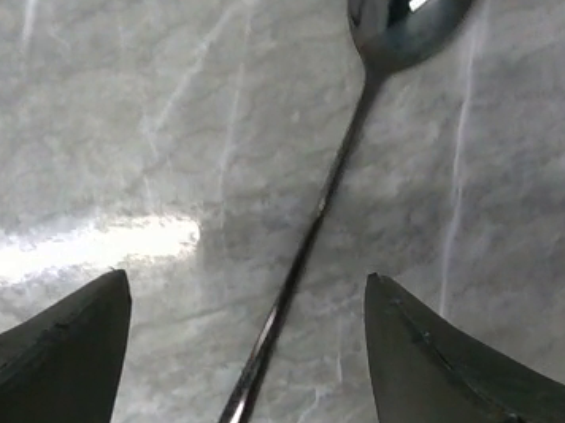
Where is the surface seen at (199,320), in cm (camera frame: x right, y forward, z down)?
(-2.8, 21.0, 3.7)

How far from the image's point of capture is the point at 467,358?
0.09m

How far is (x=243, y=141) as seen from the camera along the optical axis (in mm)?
208

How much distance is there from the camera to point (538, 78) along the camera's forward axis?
0.20 m

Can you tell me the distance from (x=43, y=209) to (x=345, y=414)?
0.406 feet

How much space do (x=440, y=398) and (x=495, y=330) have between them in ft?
0.44

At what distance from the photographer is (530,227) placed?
0.21 meters

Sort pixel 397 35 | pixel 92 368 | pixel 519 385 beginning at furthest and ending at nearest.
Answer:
pixel 397 35, pixel 92 368, pixel 519 385

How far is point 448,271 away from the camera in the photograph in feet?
0.68

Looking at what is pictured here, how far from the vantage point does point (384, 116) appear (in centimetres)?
20.6

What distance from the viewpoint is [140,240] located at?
0.21 metres

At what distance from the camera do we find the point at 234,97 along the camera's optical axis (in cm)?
20.8

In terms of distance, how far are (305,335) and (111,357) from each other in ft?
0.29

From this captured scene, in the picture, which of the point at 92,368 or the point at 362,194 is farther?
the point at 362,194

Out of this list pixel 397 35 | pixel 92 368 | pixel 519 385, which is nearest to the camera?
pixel 519 385

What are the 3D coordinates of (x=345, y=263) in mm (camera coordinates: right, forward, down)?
(21, 208, 17)

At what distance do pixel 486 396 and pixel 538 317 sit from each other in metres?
0.14

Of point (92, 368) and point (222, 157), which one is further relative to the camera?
point (222, 157)

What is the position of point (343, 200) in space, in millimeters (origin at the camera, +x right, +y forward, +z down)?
(20, 208, -4)

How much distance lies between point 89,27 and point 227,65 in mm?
49

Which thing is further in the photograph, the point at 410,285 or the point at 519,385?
the point at 410,285

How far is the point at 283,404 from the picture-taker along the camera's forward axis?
8.28 inches

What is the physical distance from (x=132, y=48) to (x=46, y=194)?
5.8 centimetres
